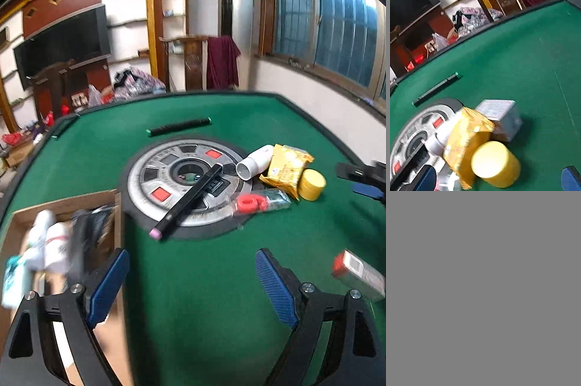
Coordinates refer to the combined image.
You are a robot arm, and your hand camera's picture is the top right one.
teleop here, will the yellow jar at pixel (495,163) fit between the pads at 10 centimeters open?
yep
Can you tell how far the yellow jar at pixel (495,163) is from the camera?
around 16.0 centimeters
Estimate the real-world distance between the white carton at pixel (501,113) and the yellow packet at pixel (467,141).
around 4.7 centimeters
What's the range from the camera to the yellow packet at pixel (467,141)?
around 18.3 centimeters
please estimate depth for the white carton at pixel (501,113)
around 18.4 centimeters
